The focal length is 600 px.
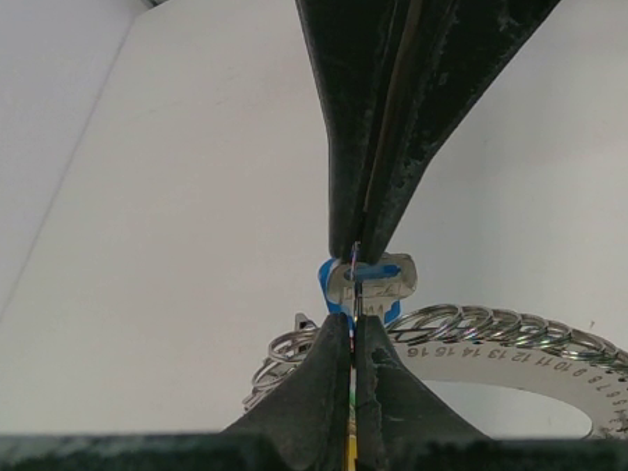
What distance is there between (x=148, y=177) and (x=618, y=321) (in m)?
0.50

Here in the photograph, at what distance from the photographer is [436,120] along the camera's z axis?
0.11m

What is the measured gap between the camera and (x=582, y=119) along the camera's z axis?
0.37m

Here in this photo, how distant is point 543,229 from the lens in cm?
34.9

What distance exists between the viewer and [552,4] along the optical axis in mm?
88

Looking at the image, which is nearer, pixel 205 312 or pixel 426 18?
pixel 426 18

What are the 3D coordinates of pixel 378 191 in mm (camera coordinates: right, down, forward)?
(13, -9, 124)

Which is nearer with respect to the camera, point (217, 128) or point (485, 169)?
point (485, 169)

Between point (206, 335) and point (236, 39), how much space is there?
1.196ft

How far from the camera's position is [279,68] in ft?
2.00

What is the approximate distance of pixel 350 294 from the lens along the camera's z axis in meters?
0.14

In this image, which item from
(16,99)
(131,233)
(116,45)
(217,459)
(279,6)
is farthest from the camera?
(116,45)

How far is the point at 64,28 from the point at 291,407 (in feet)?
2.75

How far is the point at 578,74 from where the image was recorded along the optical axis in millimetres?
389

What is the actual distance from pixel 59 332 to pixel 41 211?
0.20 metres

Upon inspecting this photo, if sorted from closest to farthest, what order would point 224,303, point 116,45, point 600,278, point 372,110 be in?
point 372,110 < point 600,278 < point 224,303 < point 116,45

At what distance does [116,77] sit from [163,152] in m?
0.23

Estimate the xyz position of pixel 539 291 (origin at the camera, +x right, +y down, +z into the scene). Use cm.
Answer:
(12.8, 3.2, 33.1)

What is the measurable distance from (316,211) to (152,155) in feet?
0.89

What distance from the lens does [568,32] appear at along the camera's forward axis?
411 mm

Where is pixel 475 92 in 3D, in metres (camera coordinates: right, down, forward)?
(0.028, -0.024, 0.102)

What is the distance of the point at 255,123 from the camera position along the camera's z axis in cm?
58.6

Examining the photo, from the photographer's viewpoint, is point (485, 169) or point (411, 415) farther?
point (485, 169)
